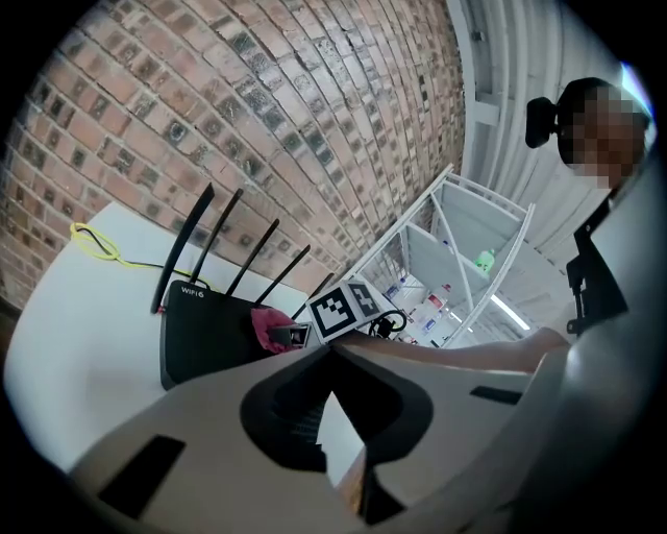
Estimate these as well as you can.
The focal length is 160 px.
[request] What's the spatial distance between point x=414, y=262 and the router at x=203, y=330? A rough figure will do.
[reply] Around 56 inches
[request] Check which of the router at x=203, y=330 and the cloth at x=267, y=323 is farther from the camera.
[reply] The cloth
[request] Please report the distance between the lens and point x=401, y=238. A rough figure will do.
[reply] Around 41 inches
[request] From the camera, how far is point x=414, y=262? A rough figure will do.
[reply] Around 50 inches
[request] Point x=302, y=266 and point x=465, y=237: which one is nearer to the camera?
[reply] Point x=302, y=266
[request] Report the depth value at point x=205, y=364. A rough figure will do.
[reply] Around 6 inches
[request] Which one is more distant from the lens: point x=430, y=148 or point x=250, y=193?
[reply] Point x=430, y=148
